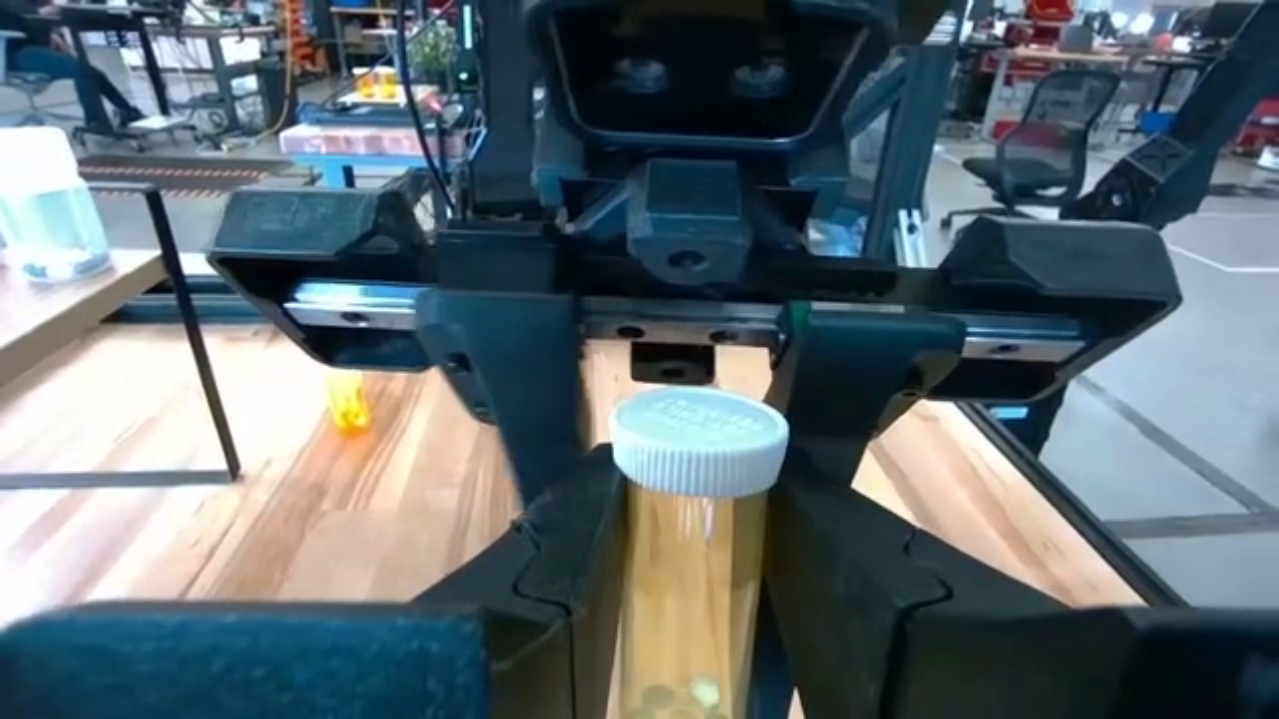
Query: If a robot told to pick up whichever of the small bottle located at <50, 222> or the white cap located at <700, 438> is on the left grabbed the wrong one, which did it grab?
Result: the white cap
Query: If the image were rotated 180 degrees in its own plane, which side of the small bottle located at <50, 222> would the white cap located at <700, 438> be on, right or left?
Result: left
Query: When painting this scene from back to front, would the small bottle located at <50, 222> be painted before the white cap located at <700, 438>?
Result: yes
